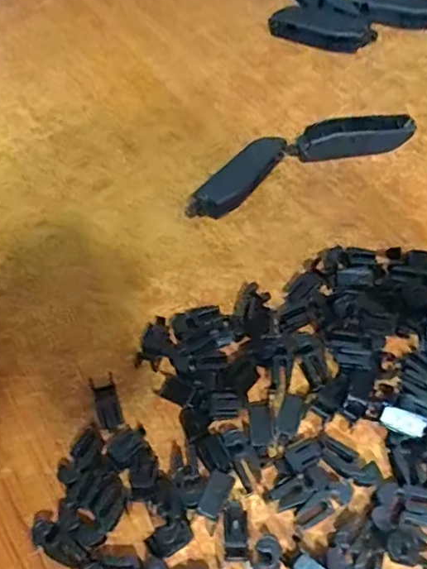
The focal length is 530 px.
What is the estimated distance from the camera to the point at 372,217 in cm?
31.9

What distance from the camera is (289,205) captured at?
32.5 cm

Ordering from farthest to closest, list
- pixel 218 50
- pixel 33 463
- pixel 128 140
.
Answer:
pixel 218 50, pixel 128 140, pixel 33 463

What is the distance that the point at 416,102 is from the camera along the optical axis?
37.5cm

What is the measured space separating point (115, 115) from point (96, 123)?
0.046 ft

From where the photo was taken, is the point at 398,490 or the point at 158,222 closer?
the point at 398,490

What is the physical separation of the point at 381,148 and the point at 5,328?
0.251 meters

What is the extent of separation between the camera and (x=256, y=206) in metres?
0.327

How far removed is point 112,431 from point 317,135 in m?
0.216

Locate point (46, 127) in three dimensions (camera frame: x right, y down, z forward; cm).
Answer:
(-11.3, -10.5, 37.0)

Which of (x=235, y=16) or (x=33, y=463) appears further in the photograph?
(x=235, y=16)

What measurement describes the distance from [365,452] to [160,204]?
18.6cm

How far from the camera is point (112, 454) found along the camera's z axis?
9.46 inches

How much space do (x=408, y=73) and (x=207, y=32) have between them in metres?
0.151

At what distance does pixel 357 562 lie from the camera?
0.680 feet

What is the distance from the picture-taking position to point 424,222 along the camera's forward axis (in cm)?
31.4

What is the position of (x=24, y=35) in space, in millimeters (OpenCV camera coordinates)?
(-144, -188, 423)

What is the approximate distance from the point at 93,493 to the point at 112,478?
1.0 cm

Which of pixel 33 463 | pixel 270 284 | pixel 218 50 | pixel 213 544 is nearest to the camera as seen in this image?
pixel 213 544

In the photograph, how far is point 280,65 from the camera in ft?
1.301

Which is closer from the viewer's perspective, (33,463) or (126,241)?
(33,463)

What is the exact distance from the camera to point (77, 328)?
0.286m

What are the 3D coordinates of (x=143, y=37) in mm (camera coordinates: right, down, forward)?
(-53, -184, 420)
